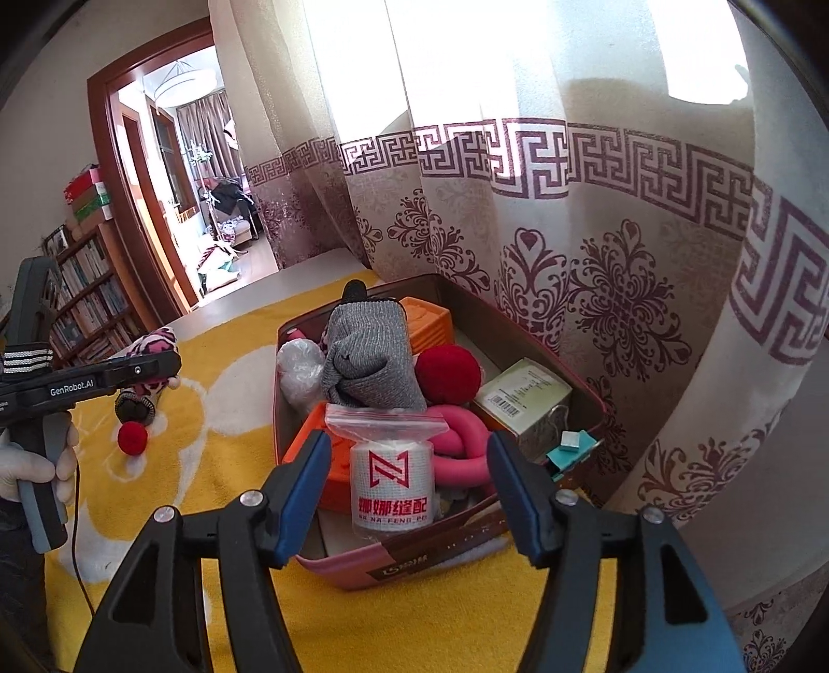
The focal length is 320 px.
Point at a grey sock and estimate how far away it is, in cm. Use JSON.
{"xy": [369, 370], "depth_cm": 15.7}
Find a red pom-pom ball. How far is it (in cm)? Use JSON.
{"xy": [447, 372], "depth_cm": 17.8}
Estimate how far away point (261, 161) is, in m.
0.574
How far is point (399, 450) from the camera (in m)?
0.129
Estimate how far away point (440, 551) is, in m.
0.135
